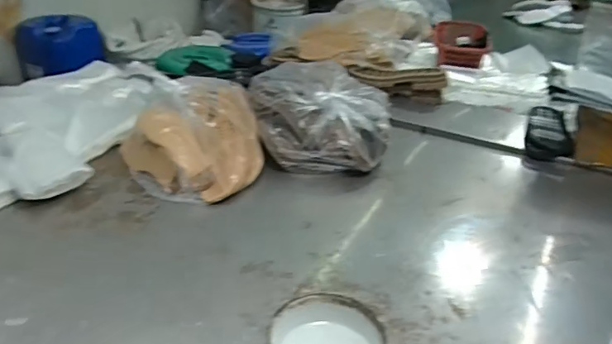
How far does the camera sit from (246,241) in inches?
35.38

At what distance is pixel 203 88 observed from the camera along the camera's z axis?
1181mm

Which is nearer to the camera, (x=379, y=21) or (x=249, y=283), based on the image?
(x=249, y=283)

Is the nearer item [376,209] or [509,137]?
[376,209]

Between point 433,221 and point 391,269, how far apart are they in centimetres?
15.3

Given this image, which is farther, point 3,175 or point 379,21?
point 379,21

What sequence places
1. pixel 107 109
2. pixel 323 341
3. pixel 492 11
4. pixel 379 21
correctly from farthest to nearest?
1. pixel 492 11
2. pixel 379 21
3. pixel 107 109
4. pixel 323 341

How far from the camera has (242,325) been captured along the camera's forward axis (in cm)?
75.1

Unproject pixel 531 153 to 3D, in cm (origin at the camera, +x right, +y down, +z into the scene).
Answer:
(47.0, -3.9, 108.8)

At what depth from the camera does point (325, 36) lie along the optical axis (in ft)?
4.78

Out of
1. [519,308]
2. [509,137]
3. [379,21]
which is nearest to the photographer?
[519,308]

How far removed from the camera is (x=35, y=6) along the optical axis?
1.95m

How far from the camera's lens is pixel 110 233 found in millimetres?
906

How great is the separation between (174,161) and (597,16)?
4.638 ft

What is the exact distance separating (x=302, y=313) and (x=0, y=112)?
883 mm

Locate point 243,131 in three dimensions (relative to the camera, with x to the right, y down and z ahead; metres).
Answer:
(-0.128, -0.084, 1.067)

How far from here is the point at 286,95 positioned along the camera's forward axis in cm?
108.8

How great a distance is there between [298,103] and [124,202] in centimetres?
39.3

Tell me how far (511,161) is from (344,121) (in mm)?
366

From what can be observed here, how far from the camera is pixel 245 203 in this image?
988 millimetres

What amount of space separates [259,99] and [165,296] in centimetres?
51.8

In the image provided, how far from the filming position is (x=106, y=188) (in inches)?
40.66

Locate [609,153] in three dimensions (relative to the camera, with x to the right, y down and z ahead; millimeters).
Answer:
(553, -34, 950)
